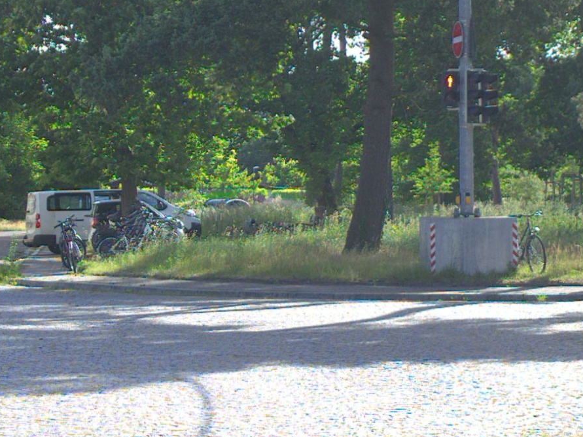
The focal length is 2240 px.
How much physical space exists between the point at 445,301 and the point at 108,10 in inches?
1007

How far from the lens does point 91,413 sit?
1547cm

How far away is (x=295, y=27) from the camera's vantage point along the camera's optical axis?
39917 millimetres

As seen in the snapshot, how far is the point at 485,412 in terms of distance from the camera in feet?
52.5

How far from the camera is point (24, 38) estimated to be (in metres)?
56.2

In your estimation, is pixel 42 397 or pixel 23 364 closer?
pixel 42 397

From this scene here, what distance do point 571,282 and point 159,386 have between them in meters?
18.4

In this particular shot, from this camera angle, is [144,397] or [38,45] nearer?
[144,397]

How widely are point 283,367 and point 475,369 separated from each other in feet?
5.49

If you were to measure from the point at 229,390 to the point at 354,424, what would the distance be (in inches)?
103

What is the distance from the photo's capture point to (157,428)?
573 inches

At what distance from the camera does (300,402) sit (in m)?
16.6

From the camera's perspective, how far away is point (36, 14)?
179ft

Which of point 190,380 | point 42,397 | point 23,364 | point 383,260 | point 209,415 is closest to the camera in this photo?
point 209,415

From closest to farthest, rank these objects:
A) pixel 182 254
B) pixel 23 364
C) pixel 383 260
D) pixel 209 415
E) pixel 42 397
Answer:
pixel 209 415
pixel 42 397
pixel 23 364
pixel 383 260
pixel 182 254

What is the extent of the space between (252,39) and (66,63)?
51.4 feet

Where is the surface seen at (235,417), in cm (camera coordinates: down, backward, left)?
(136, -1544, 39)

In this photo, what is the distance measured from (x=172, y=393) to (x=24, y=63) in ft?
128

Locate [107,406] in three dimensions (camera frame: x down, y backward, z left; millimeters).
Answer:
(1344, -16059, 1319)

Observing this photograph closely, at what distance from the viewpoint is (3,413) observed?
15.6 m

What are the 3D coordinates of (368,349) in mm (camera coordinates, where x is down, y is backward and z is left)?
(1290, -22344, -765)

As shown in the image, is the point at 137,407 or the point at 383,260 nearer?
the point at 137,407

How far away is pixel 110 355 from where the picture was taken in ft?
69.2
